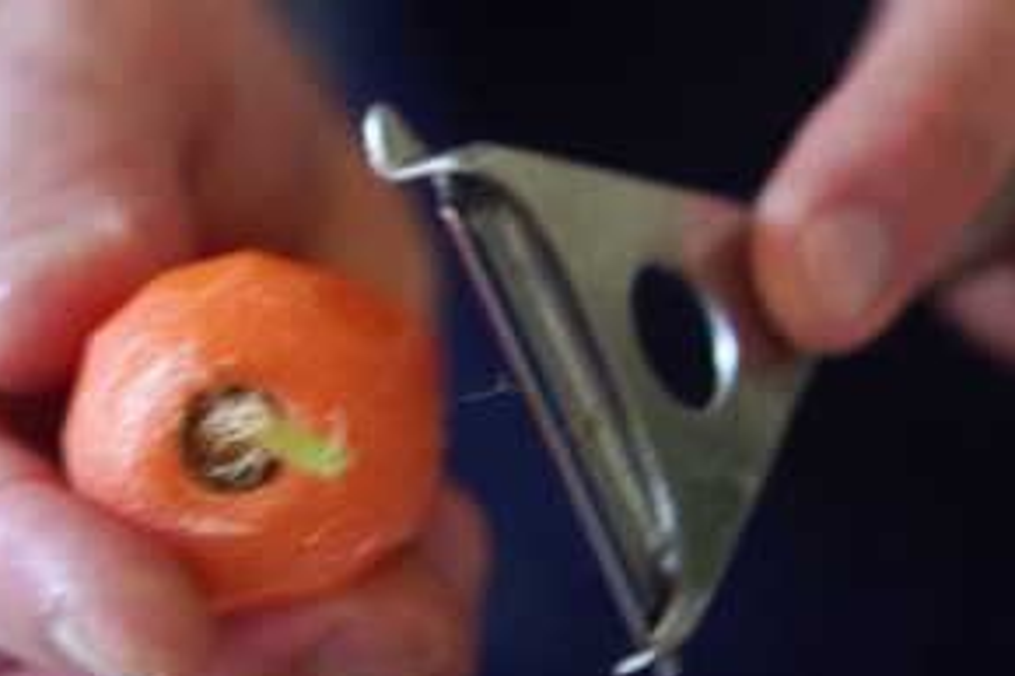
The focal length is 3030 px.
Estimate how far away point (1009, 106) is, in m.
0.38
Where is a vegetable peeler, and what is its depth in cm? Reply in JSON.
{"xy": [624, 345], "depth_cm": 33.7}
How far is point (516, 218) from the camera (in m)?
0.33
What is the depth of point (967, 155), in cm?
37.4
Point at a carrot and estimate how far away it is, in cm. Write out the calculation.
Position in the image: (260, 425)
Opposite edges: (75, 383), (439, 467)
Size in the image = √((439 − 75)² + (467 − 383)²) = 374 px
Physical size ≈ 4.0 cm
Distance from the camera = focal length × physical size ÷ size in the image = 3030 × 4.0 ÷ 374 = 32.4 cm
